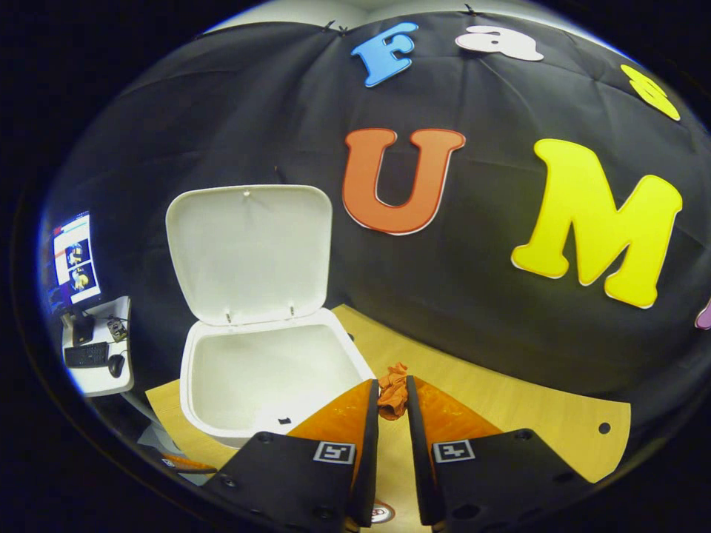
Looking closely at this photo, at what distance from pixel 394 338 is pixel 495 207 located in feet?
1.637

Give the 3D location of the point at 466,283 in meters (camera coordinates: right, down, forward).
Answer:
(0.242, 0.041, 0.480)

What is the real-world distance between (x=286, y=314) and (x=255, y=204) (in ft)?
0.555

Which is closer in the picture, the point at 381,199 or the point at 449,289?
the point at 449,289

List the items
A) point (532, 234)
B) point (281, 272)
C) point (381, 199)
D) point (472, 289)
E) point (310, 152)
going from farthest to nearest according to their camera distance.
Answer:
1. point (310, 152)
2. point (381, 199)
3. point (472, 289)
4. point (532, 234)
5. point (281, 272)

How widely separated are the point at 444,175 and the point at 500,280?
283mm

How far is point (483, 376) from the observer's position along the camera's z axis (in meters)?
0.503

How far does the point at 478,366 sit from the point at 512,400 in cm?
15.5

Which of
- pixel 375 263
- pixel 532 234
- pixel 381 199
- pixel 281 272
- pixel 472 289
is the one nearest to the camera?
pixel 281 272

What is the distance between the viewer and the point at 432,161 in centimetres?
46.2

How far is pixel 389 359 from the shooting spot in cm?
58.8

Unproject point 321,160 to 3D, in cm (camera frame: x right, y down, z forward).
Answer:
(-12.3, -38.7, 69.5)

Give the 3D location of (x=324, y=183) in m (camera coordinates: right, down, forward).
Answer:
(-0.106, -0.295, 0.704)

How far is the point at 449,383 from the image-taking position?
1.622 feet

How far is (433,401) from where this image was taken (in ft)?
0.327

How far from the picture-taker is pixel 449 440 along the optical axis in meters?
0.064

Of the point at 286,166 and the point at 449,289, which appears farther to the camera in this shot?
the point at 286,166

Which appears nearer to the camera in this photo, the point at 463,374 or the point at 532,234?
the point at 532,234

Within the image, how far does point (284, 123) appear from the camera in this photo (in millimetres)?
684

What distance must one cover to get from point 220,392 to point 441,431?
14.08 inches

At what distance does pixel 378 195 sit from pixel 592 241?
20.18 inches

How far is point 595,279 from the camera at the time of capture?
0.909 feet

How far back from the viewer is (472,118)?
0.374m
